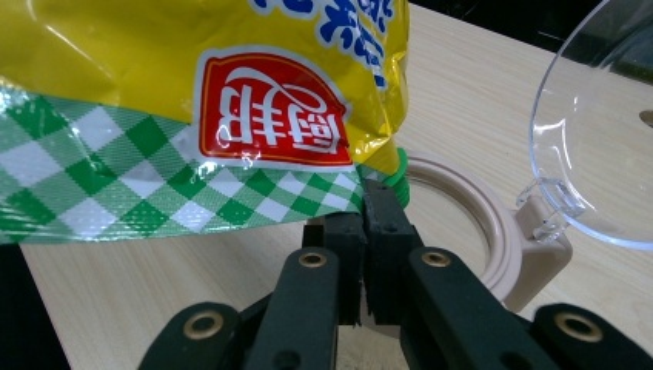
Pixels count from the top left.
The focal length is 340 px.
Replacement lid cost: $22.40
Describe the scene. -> A black gripper is close to a shiny plastic package that appears upside down above a light wood-look table. Behind it is a beige ring-shaped piece with a clear, round hinged lid standing open. Dark areas are visible at the edges of the table.
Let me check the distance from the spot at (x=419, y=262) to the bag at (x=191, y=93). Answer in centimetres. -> 6.2
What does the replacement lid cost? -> $22.40
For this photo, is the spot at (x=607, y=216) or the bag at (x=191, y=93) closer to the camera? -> bag at (x=191, y=93)
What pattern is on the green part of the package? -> It has a green and white checkered pattern set on the diagonal.
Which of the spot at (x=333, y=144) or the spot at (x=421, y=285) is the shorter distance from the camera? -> spot at (x=421, y=285)
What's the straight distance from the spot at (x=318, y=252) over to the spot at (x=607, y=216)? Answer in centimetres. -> 10.0
